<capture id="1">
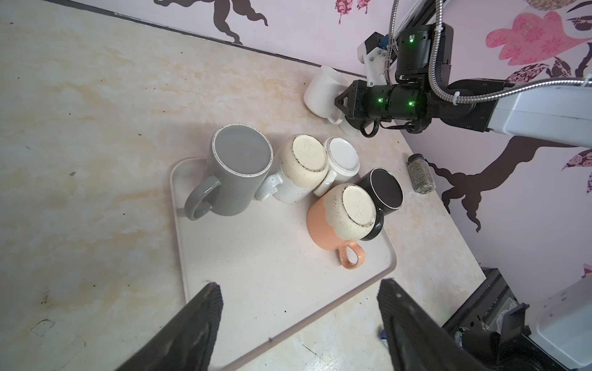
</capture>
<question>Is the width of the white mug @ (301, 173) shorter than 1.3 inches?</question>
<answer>No.</answer>
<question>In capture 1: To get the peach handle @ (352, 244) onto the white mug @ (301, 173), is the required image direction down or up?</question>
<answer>Up.</answer>
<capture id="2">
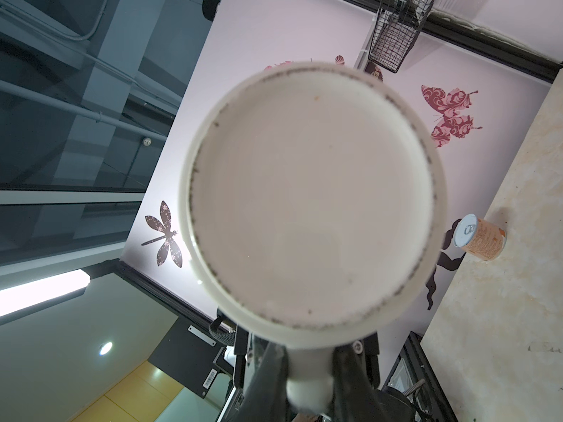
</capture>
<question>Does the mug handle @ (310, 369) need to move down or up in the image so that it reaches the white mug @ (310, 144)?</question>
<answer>Up.</answer>
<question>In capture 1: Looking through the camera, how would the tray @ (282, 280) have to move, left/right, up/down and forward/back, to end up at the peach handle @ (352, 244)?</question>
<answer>Right 4.5 inches, up 1.7 inches, forward 1.0 inches.</answer>
